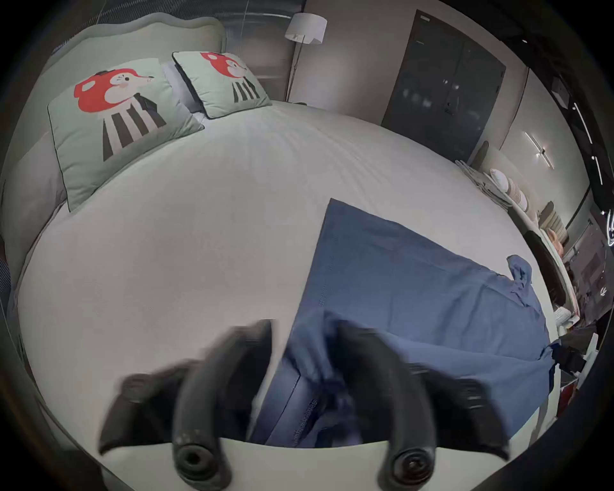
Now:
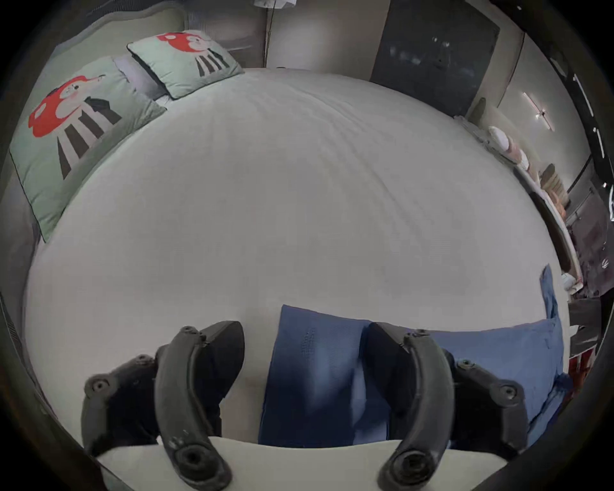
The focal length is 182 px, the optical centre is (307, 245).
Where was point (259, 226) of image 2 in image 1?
[290, 234]
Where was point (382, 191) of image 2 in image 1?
[380, 221]
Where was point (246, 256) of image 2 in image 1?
[281, 253]
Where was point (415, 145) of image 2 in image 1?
[412, 187]
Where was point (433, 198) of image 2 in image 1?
[421, 229]
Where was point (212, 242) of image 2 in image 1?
[254, 240]
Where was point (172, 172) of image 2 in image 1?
[216, 183]
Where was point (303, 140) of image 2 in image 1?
[322, 176]
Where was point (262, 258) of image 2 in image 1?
[293, 255]
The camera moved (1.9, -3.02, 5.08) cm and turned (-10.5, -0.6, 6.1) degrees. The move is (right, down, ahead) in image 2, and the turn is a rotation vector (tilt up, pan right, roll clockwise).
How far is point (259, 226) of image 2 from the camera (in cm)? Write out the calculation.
Same point in image 1: (290, 234)
Lens distortion: small
With the camera's turn undone = (290, 234) rotated by (10.5, 0.6, -6.1) degrees = (289, 202)
Parallax in x = 289 − 259 = 30 px
Pixels from centre = 289 − 307 = -18 px
Depth = (focal length × move right − pixels from centre × move ahead) ÷ parallax = (182 × 1.9 − (-18) × 5.08) ÷ 30 = (345.8 − (-91.44)) ÷ 30 = 437.24 ÷ 30 = 14.6 cm
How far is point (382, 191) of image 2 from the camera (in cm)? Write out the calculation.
Same point in image 1: (380, 221)
Lens distortion: too large to triangulate
Depth ≈ 17.5 cm
